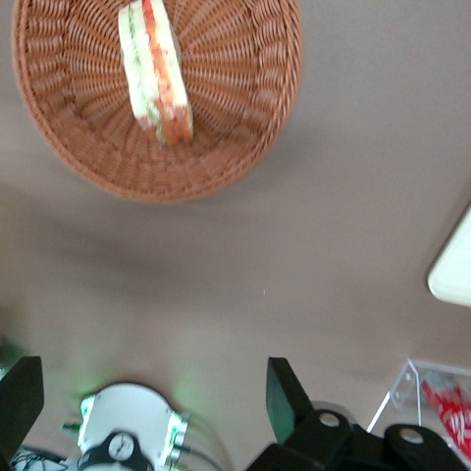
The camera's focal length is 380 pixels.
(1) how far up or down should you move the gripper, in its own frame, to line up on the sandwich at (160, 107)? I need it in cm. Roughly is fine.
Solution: Up 14 centimeters.
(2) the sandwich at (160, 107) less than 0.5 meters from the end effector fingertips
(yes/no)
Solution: Yes.
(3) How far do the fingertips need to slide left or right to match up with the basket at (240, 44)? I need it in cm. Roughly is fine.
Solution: Right 7 centimeters.
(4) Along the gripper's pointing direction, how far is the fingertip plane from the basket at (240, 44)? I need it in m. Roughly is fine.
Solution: 0.28 meters.
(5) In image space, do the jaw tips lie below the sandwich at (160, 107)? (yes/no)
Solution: Yes.
